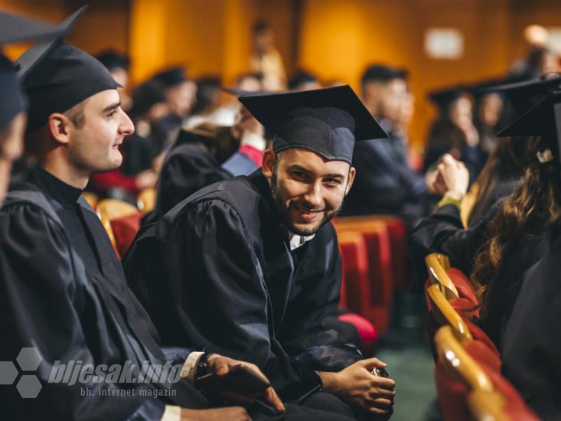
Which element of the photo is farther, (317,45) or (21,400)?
(317,45)

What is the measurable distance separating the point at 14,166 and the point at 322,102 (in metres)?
4.66

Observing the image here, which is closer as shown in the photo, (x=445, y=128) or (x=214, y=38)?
(x=445, y=128)

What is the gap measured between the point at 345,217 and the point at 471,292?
290 cm

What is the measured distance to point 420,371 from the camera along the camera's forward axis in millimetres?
4350

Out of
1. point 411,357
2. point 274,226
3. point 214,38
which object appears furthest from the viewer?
point 214,38

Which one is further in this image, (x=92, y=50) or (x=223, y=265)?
(x=92, y=50)

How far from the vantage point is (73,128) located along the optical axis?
73.9 inches

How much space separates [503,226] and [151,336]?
1.09 metres

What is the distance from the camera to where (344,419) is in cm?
201

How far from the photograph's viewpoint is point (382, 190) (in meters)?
5.70

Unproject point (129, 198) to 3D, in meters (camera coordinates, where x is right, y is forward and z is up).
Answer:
(-1.26, 5.88, 0.10)

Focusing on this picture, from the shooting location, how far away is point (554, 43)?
1226 centimetres

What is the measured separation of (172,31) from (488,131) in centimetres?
621

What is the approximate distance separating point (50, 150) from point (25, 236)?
1.09 ft

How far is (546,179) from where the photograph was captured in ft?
6.61

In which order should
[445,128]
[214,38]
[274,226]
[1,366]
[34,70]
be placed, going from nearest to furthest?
1. [1,366]
2. [34,70]
3. [274,226]
4. [445,128]
5. [214,38]

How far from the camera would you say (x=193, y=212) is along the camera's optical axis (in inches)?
84.5

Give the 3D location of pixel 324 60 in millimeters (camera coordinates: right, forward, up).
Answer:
(743, 11998, 2549)

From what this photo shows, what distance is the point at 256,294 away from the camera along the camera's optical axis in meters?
2.09

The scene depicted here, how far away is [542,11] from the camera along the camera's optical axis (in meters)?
12.5

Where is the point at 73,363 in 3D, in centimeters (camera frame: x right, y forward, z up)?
(-48, 163, -36)

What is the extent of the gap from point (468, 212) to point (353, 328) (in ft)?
2.97
